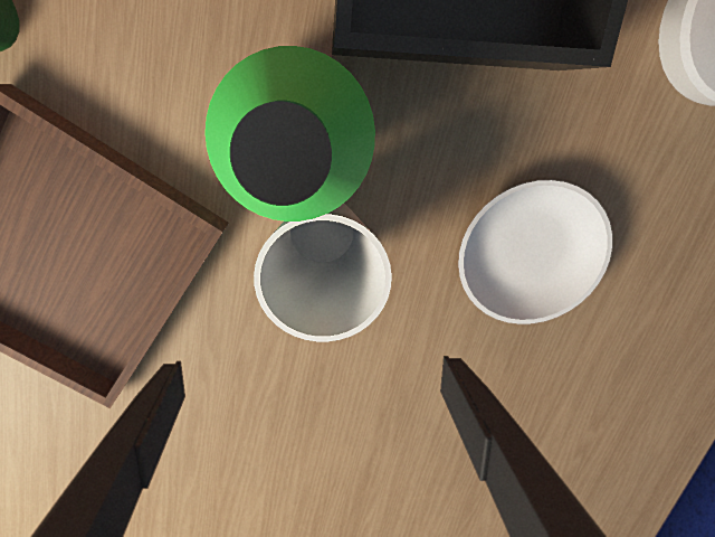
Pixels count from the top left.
(1) Out of the bowl at (535, 252) and the bottle at (289, 133), which one is the farther away?
Solution: the bowl
(2) Measure the point at (190, 0) to the bowl at (535, 252), straight line.
Solution: 0.257m
(3) Compute the depth of the cup at (323, 276) in camera coordinates.
Solution: 0.295m
(4) How far away from the viewer does the tray at (57, 247) sit?
Solution: 0.296m
